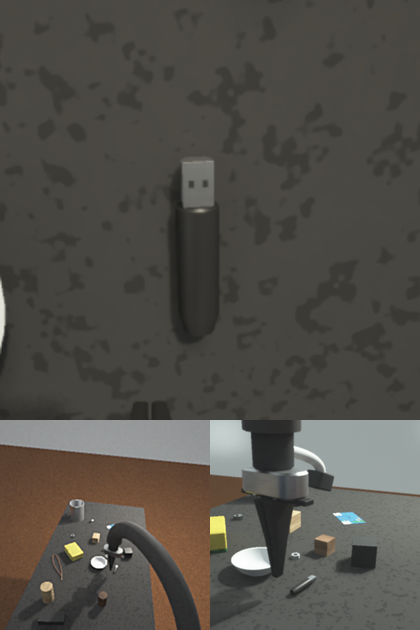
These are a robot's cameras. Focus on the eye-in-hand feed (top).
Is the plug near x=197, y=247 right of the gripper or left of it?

right

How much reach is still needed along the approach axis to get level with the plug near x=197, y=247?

1.9 centimeters

